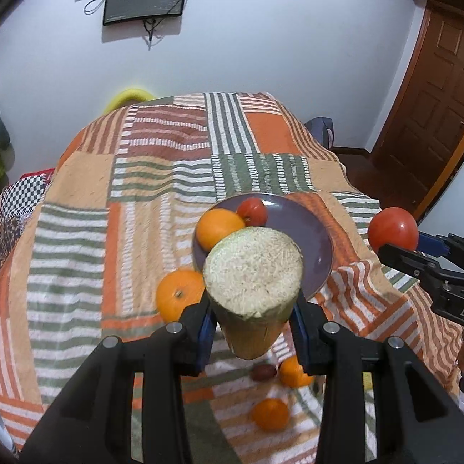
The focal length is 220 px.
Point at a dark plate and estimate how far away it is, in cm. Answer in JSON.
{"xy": [290, 218], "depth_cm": 33.8}
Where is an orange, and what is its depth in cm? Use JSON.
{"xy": [216, 223], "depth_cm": 26.4}
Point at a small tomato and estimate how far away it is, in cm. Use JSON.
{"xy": [252, 210], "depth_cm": 29.8}
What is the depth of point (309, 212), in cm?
33.8
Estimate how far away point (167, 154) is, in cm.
39.3
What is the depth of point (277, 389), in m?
0.180
